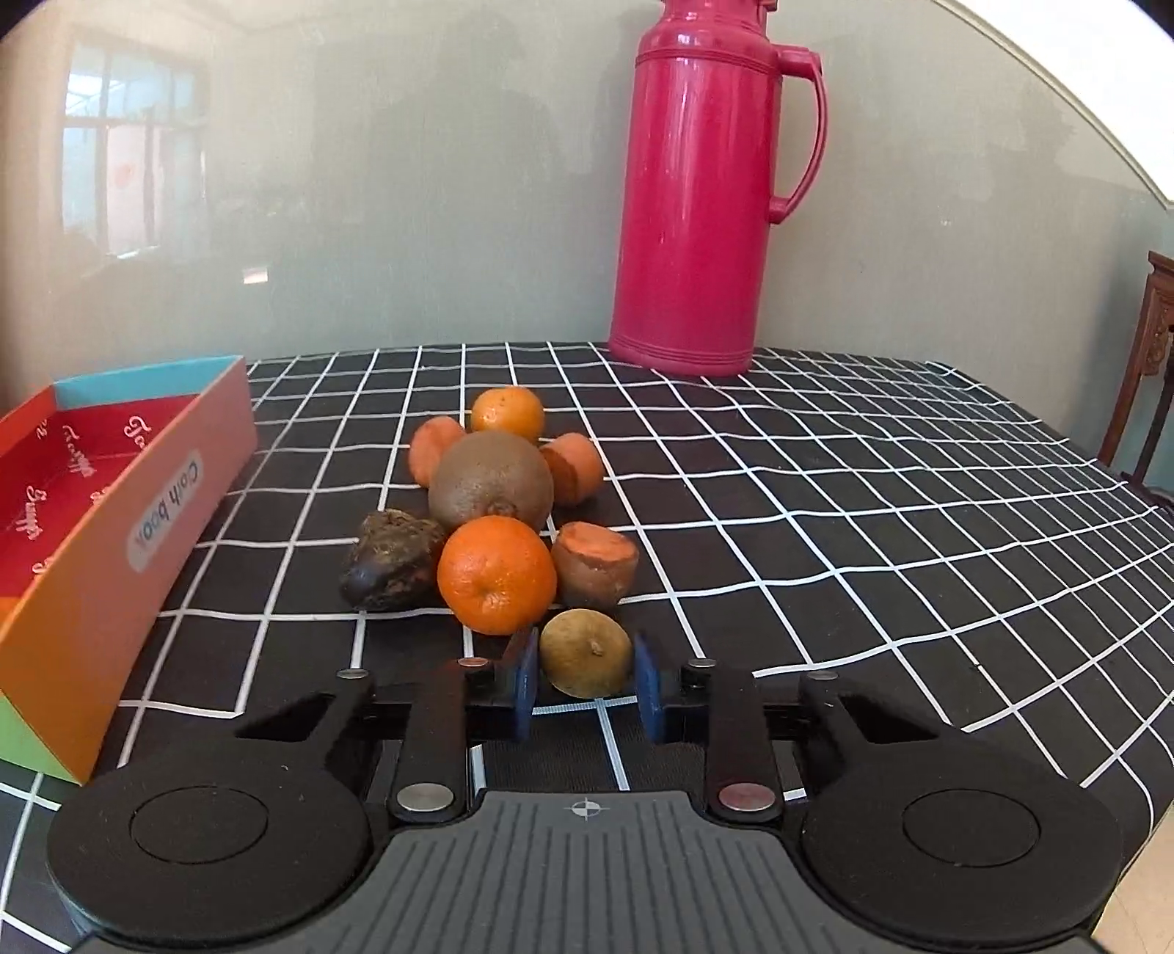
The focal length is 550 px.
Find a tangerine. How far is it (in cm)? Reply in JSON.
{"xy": [495, 571], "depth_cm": 16.7}
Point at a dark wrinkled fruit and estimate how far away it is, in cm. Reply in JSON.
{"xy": [389, 571], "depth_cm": 17.1}
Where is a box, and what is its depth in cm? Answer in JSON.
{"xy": [119, 541], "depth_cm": 14.1}
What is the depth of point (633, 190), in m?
0.41
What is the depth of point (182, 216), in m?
0.37
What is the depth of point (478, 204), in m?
0.45
